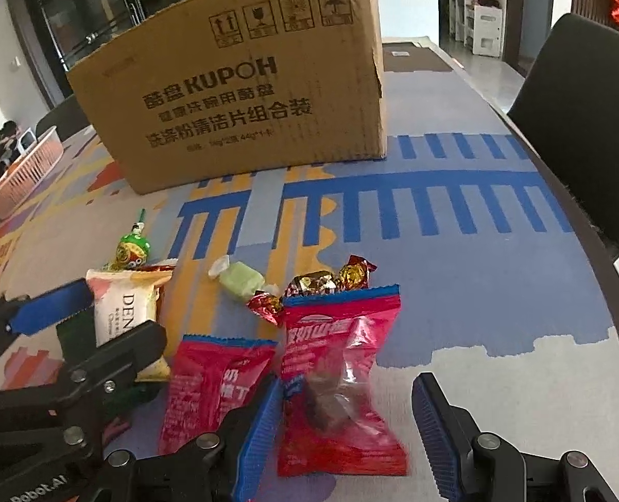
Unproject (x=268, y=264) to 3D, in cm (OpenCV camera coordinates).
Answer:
(-2.4, 0.7, 18.5)

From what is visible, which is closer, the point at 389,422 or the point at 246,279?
the point at 389,422

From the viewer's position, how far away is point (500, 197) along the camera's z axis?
0.597 ft

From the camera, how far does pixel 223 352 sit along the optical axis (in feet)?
0.462

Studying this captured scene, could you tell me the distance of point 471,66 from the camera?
2341mm

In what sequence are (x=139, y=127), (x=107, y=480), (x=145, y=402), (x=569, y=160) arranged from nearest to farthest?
(x=107, y=480), (x=145, y=402), (x=139, y=127), (x=569, y=160)

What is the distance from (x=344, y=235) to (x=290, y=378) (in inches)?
3.77

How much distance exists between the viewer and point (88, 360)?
92mm

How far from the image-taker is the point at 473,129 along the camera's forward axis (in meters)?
0.241

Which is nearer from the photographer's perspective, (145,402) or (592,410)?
(592,410)

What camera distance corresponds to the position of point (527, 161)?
0.202 m

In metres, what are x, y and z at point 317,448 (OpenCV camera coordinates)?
(0.001, 0.075, 0.104)

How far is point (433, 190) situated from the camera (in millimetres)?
197

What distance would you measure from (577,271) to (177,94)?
0.281 m

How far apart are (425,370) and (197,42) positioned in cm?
22.5

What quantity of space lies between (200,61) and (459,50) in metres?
3.705

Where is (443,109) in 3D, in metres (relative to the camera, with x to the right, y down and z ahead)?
(0.125, -0.144, 0.270)

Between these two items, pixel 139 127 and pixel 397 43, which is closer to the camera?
pixel 139 127

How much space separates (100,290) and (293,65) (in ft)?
0.544

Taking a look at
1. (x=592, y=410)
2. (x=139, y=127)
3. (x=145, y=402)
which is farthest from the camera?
(x=139, y=127)

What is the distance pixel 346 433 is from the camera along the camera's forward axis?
0.102 meters

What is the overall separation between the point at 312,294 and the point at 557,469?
0.113m

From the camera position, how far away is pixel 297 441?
0.108 meters
